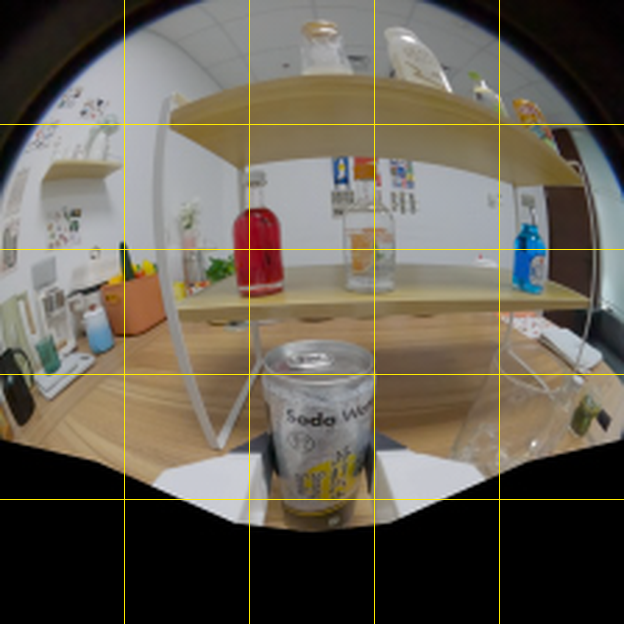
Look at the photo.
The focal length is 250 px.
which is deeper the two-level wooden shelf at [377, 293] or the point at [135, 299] point at [135, 299]
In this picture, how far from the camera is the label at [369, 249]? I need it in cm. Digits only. 16.1
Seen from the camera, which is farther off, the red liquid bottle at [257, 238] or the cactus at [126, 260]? cactus
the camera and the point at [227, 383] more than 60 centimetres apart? No
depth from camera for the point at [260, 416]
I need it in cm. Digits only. 27.5
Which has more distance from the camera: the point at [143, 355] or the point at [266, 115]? point at [143, 355]
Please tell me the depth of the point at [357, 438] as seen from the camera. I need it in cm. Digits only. 9.4
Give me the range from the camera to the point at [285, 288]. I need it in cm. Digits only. 20.9
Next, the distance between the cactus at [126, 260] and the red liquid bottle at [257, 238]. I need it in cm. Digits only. 52.8
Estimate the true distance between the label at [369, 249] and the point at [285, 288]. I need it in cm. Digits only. 8.2
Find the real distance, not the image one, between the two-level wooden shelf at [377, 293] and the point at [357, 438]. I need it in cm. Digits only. 10.6
